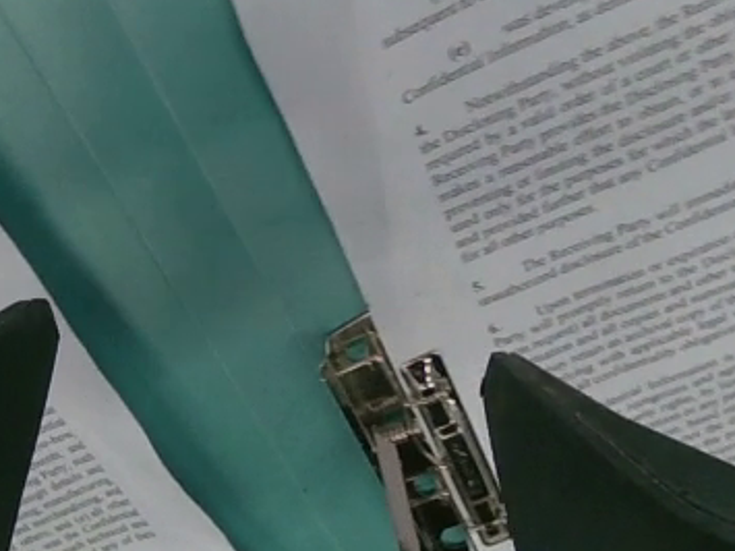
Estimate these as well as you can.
Estimate depth: the surface at column 313, row 61.
a. 17.2 centimetres
b. 85.7 centimetres
c. 29.4 centimetres
d. 50.2 centimetres
a
Is the clip at pixel column 421, row 473 less than 40 centimetres out from the lens?
a. No
b. Yes
b
Distance of the surface at column 651, row 442 relative to the clip at pixel column 421, row 473?
a. 19.8 centimetres
b. 12.1 centimetres
b
